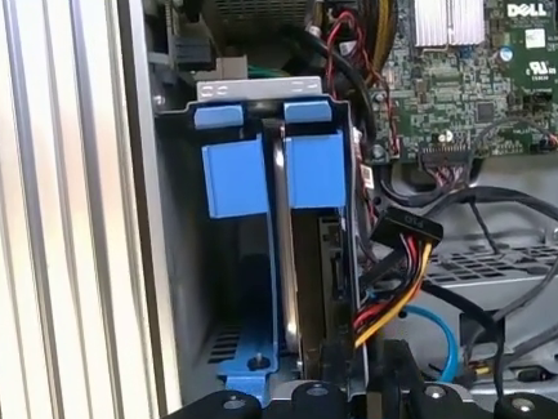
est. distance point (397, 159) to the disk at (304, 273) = 153 mm
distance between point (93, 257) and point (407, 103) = 230 mm
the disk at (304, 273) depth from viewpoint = 194 mm
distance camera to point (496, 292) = 246 mm
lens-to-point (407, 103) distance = 318 mm
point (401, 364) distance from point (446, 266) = 163 mm
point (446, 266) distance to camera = 292 mm
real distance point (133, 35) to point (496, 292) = 199 mm
